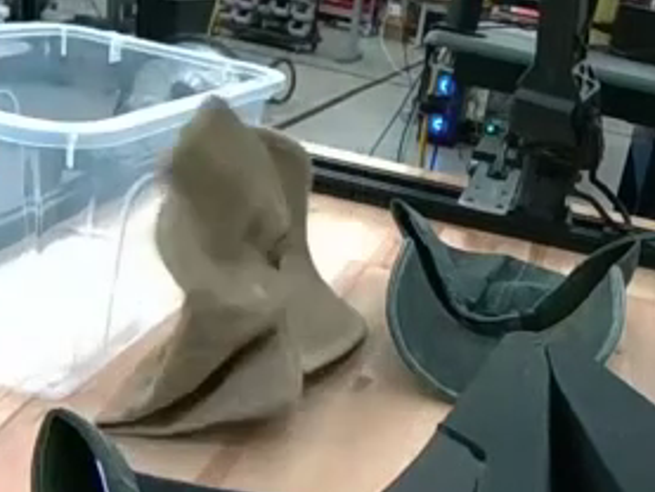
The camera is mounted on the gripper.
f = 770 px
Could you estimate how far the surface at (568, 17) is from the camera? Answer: about 24.8 inches
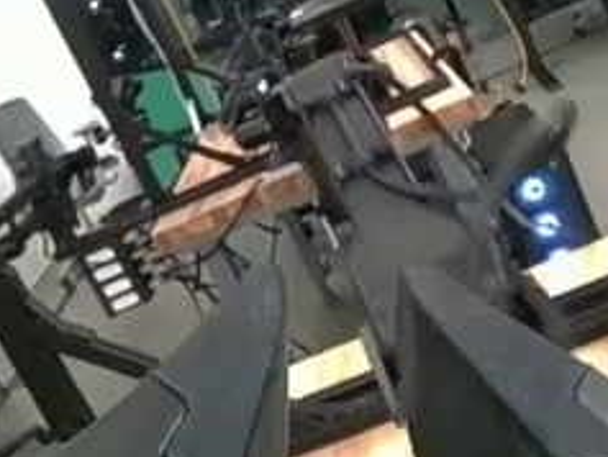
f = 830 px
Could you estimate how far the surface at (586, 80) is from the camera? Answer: about 167.3 inches
